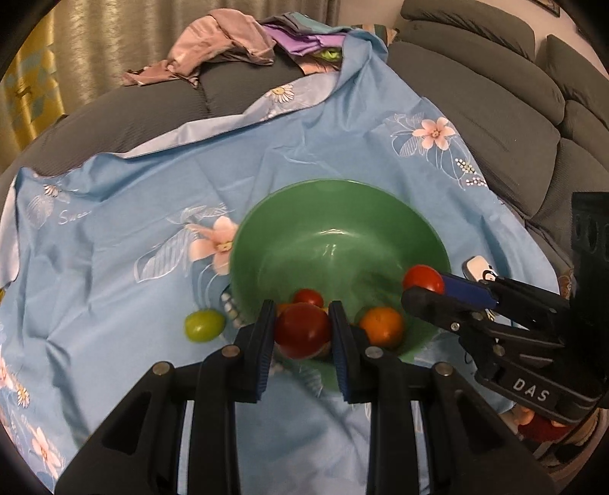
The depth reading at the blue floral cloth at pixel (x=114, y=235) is 285 millimetres.
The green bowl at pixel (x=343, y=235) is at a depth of 294 millimetres.
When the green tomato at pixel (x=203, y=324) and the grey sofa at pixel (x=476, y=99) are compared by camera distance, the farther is the grey sofa.
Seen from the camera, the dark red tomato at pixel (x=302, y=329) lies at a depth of 102 millimetres.
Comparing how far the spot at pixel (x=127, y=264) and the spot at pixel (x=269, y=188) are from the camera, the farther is the spot at pixel (x=269, y=188).
